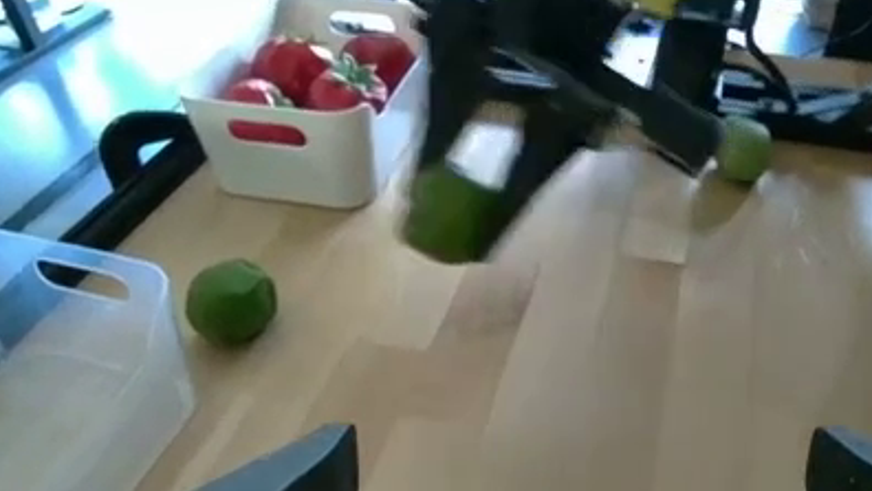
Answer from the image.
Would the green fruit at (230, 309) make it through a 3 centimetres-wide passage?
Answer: No.
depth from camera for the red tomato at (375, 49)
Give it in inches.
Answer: Approximately 23.0 inches.
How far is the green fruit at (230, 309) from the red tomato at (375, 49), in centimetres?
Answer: Approximately 28.0 centimetres.
